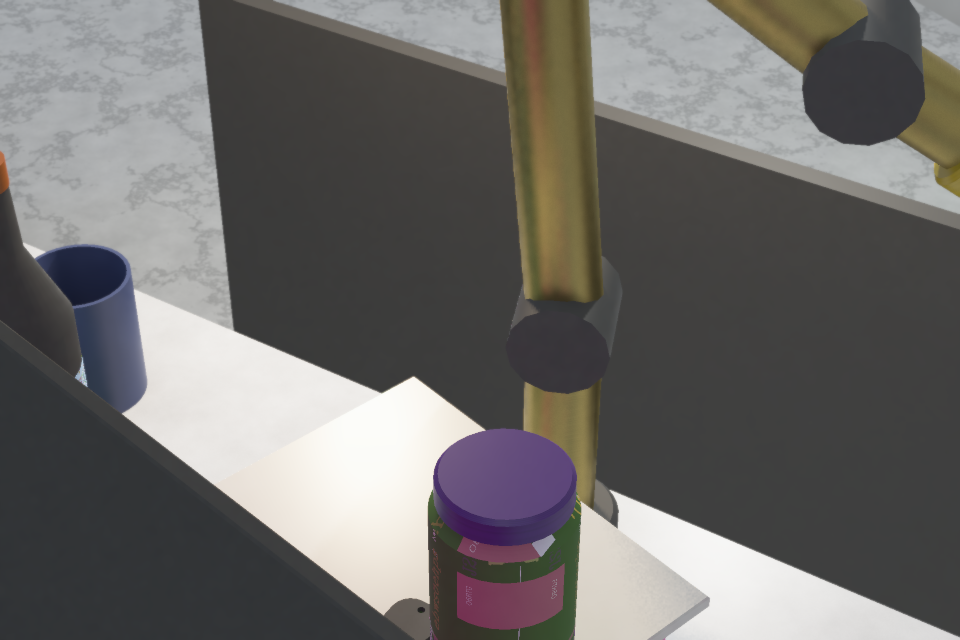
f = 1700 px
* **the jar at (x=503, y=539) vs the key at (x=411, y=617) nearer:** jar
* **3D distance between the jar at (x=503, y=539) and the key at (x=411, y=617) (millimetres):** 150
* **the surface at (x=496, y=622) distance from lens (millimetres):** 722
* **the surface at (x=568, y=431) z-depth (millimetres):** 1059
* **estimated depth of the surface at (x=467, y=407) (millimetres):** 1682
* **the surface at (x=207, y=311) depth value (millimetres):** 2673
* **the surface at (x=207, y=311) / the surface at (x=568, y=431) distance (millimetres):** 1688
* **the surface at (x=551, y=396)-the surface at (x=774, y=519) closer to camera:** surface at (x=551, y=396)
